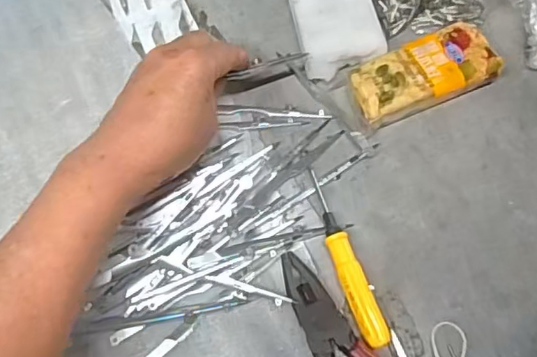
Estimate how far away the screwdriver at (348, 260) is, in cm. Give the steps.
Edges: (309, 170), (387, 346)
Real size across the line of sight ≈ 12.2 cm
Apparent size = √((387 - 309)² + (346 - 170)²) = 193 px
Focal length ≈ 560 px
Depth = focal length × real size / apparent size = 560 × 12.2 / 193 = 35.4 cm
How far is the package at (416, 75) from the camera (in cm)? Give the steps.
Edges: (353, 102), (492, 46)
Real size across the line of sight ≈ 10.9 cm
Apparent size = √((492 - 353)² + (102 - 46)²) = 150 px
Depth = focal length × real size / apparent size = 560 × 10.9 / 150 = 40.7 cm
